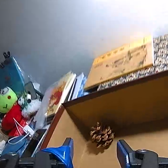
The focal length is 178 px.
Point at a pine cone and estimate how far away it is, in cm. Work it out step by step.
Location: (102, 134)
Edge pixels: (90, 130), (112, 140)
Apparent size = sqrt((112 - 90)^2 + (140 - 130)^2) = 24 px
Real size: about 5.1 cm
Depth = focal length * real size / apparent size = 178 * 5.1 / 24 = 37.8 cm
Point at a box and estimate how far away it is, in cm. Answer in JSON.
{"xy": [143, 99], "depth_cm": 29.9}
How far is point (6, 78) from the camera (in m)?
0.843
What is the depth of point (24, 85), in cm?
77.2
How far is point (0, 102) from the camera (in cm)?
76.3
